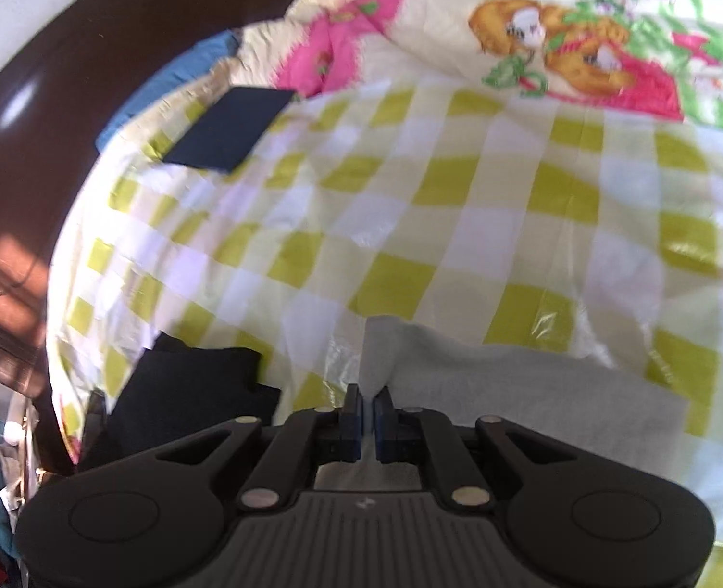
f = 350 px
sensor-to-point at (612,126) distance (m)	0.268
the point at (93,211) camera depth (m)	0.484
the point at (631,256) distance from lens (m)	0.194
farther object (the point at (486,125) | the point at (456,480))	point at (486,125)
